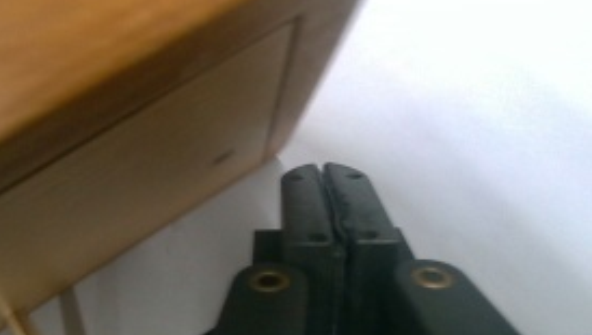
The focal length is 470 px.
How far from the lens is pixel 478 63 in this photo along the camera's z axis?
165mm

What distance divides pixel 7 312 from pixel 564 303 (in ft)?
0.503

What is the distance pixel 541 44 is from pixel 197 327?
148mm

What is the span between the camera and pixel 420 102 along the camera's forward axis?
0.162 metres

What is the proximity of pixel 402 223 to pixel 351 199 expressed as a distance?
58 millimetres

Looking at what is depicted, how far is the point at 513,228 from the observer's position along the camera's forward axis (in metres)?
0.139

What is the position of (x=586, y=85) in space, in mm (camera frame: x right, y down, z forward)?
(95, -27, 156)

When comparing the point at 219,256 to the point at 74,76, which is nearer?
the point at 74,76

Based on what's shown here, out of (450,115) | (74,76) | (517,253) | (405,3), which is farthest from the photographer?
(405,3)

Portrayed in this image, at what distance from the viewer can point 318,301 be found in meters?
0.078

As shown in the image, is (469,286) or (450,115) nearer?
(469,286)

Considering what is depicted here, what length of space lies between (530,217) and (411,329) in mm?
92

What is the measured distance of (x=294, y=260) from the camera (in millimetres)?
78

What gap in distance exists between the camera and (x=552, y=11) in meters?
0.171

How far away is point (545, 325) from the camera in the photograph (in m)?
0.126

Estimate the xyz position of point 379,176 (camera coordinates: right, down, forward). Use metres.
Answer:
(0.027, 0.003, 0.152)

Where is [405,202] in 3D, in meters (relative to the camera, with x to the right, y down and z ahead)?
(0.034, 0.011, 0.147)

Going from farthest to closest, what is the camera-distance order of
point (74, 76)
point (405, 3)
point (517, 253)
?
point (405, 3) → point (517, 253) → point (74, 76)

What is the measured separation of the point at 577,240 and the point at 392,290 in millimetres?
90

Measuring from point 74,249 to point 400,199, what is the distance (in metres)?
0.094

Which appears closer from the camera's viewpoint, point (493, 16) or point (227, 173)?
point (227, 173)

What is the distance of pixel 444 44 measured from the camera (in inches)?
6.74

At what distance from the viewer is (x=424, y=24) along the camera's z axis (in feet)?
0.579
